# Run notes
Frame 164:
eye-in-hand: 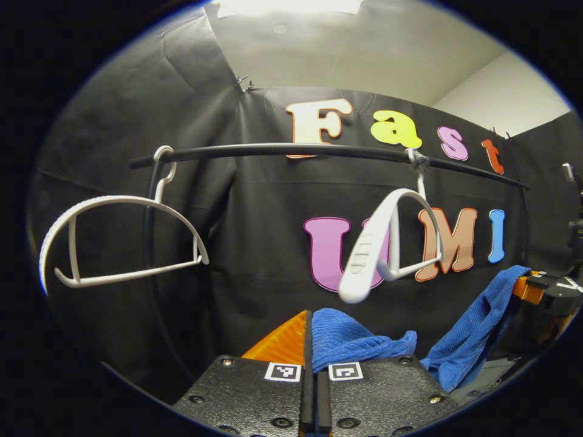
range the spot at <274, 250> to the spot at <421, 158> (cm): 52.2
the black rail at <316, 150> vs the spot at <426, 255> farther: spot at <426, 255>
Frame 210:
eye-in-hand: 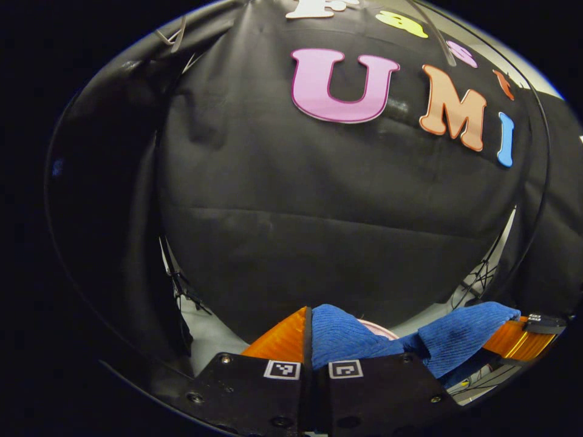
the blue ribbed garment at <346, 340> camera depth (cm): 9.3
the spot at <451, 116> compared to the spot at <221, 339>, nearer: spot at <451, 116>
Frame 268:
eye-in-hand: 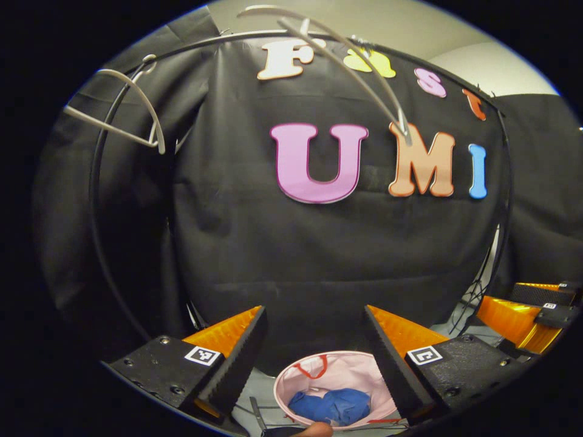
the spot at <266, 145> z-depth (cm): 57.1
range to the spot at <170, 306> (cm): 47.0
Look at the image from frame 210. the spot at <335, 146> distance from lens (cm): 46.5
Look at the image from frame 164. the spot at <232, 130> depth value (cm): 67.7
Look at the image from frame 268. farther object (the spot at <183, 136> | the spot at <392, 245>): spot at <392, 245>
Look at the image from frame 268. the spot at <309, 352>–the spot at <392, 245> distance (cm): 64.4
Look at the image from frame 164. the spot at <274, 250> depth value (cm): 62.9
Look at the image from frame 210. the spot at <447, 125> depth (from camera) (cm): 38.5
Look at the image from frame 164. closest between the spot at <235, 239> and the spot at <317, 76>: spot at <235, 239>
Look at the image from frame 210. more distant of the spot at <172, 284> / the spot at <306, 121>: spot at <172, 284>
